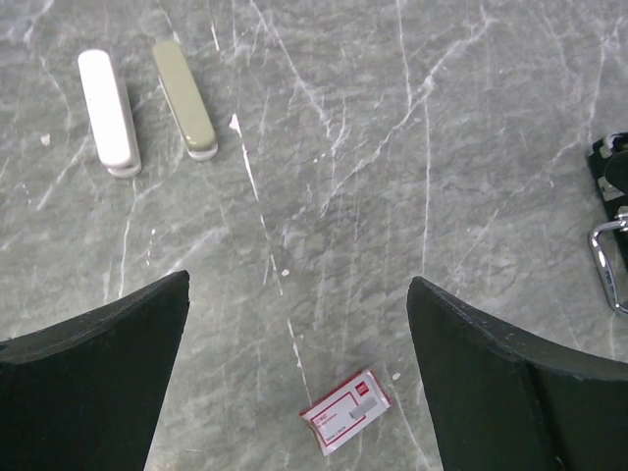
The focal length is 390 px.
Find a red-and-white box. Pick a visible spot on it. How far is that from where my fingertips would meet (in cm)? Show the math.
Where the fingertips would meet: pixel (297, 283), depth ≈ 14.9 cm
Red-and-white box: pixel (358, 401), depth ≈ 33.9 cm
Ahead = object depth - fingertip depth = 33.9 - 14.9 = 19.0 cm
Right of the fingertips ≈ 4.7 cm
Down from the fingertips ≈ 12.8 cm
Distance = √(ahead² + right² + down²) = √(19.0² + 4.7² + 12.8²) = 23.4 cm
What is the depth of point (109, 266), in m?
0.34
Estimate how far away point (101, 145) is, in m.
0.33
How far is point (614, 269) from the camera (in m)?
0.43
